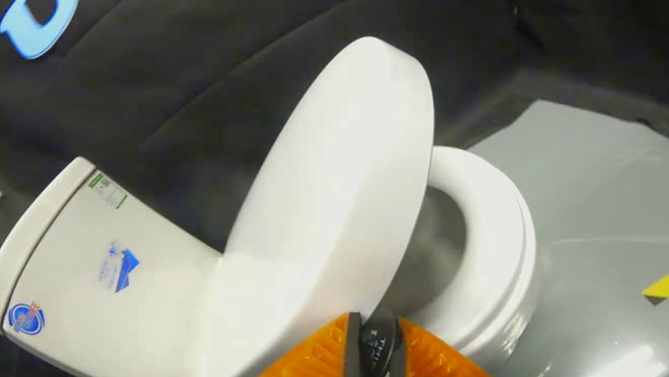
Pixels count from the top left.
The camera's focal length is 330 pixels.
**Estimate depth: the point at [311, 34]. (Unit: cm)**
Roughly 67.2 cm.

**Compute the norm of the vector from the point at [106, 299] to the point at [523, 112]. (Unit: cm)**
Roughly 93.3 cm.

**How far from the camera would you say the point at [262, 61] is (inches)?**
Roughly 27.7 in.

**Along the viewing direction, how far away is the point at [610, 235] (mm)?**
Roughly 347 mm.

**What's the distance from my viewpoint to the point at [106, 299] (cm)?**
Roughly 31.9 cm.

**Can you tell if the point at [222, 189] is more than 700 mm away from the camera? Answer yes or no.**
Yes.

